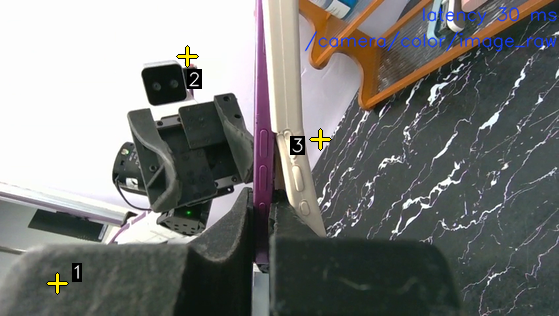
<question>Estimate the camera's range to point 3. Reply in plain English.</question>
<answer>About 79.1 centimetres from the camera.</answer>
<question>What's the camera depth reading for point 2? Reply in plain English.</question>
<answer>Roughly 65.2 centimetres from the viewpoint.</answer>
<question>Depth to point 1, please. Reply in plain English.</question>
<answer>3.0 centimetres from the camera.</answer>
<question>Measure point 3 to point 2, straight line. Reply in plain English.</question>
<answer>Best guess: 39.4 centimetres.</answer>
